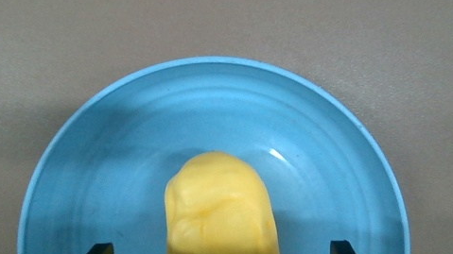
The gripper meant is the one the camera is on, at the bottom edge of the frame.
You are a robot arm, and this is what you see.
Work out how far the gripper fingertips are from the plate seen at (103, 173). About 8.1 centimetres straight-line.
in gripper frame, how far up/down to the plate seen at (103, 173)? The gripper should go 2.5 centimetres up.
